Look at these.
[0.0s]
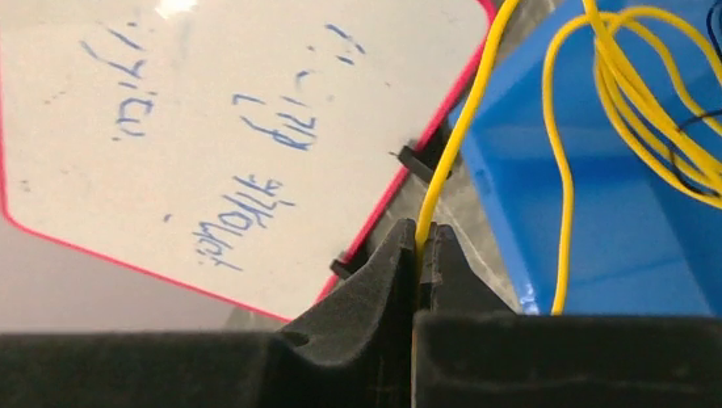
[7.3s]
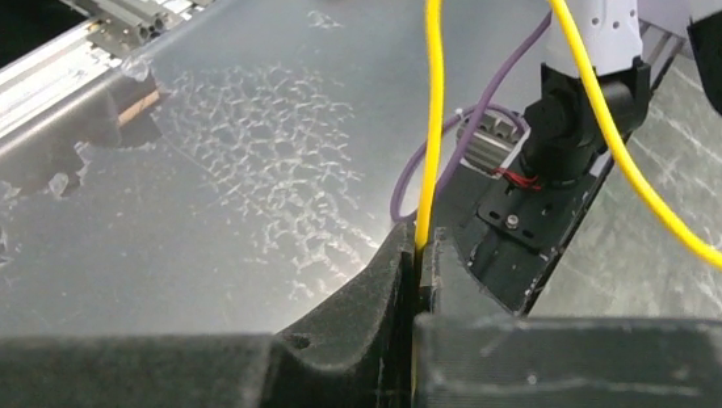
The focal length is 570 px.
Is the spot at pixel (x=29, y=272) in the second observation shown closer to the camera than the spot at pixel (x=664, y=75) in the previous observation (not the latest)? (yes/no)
No.
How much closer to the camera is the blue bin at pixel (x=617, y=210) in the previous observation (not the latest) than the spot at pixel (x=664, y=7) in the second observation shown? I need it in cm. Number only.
40.0
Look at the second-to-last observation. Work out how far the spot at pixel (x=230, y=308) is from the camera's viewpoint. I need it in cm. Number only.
88.5
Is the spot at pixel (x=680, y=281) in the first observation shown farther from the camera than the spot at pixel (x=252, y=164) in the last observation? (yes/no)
No.
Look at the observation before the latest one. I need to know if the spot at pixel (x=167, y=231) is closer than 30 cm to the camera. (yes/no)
No.
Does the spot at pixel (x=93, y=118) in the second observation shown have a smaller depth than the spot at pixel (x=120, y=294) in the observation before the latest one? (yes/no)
Yes.
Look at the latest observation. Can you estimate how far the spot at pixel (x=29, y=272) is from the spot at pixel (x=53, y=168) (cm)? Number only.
11.0
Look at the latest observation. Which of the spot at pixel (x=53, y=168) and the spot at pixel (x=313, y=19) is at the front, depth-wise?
spot at pixel (x=53, y=168)
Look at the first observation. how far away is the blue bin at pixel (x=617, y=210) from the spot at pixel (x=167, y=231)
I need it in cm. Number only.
41.2
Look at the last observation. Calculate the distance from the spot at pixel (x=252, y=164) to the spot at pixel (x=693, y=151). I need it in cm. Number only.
46.2
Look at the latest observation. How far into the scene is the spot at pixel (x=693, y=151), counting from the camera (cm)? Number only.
56.8
